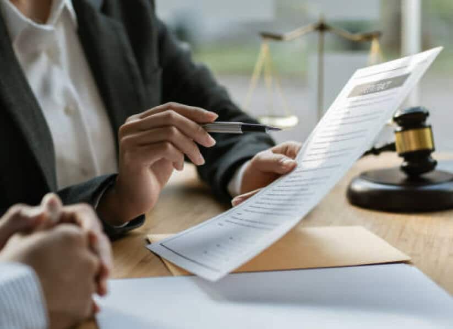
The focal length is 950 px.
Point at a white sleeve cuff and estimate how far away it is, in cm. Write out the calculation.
Position in the image: (236, 181)
Edge pixels: (231, 196), (247, 161)
Apparent span = sqrt((247 - 231)^2 + (196 - 161)^2) = 38 px
Real span: about 4.7 cm
Depth = focal length * real span / apparent span = 950 * 4.7 / 38 = 117.5 cm
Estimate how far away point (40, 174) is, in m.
1.10
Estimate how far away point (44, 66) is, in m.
1.23
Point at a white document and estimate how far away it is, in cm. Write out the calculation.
Position in the image: (308, 175)
Edge pixels: (191, 272), (440, 47)
Apparent span = sqrt((440 - 191)^2 + (272 - 47)^2) = 336 px
Real span: about 30.9 cm
Depth = focal length * real span / apparent span = 950 * 30.9 / 336 = 87.4 cm
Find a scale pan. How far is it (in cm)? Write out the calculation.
Position in the image: (279, 120)
Edge pixels: (258, 119), (298, 122)
Apparent span = sqrt((298 - 258)^2 + (122 - 119)^2) = 40 px
Real span: about 6.7 cm
Depth = focal length * real span / apparent span = 950 * 6.7 / 40 = 159.1 cm
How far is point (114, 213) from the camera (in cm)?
104.9
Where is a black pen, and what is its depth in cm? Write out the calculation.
Position in the image: (238, 128)
Edge pixels: (202, 126), (280, 129)
Apparent span = sqrt((280 - 202)^2 + (129 - 126)^2) = 78 px
Real span: about 7.8 cm
Depth = focal length * real span / apparent span = 950 * 7.8 / 78 = 95.0 cm
